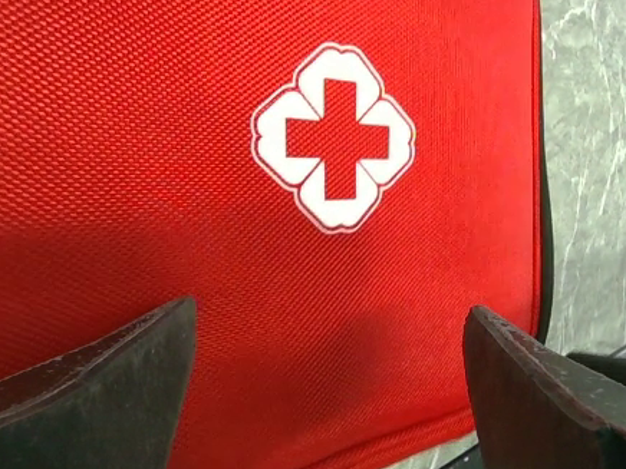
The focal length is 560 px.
1. At what distance from the camera does the spot at pixel [118, 342] appear?
Options: 0.113m | 0.042m | 0.069m
0.113m
2. How far does the camera sit from the spot at pixel [138, 62]?
Options: 0.081m | 0.025m | 0.146m | 0.045m
0.146m
3. what is distance of the spot at pixel [243, 350] to the camera
Options: 0.086m | 0.166m
0.166m
